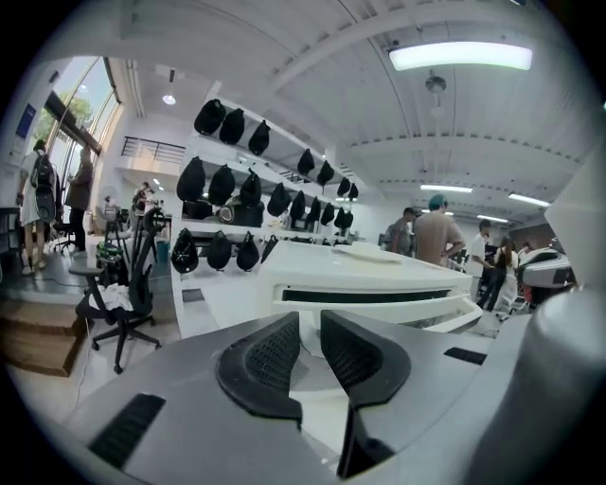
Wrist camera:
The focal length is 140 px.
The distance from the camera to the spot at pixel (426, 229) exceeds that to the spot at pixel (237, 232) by 0.30 meters.
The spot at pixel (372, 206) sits 5.18 meters from the camera.
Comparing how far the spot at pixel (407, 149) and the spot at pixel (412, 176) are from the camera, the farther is the spot at pixel (412, 176).
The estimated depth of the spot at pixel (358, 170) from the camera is 3.13 meters.
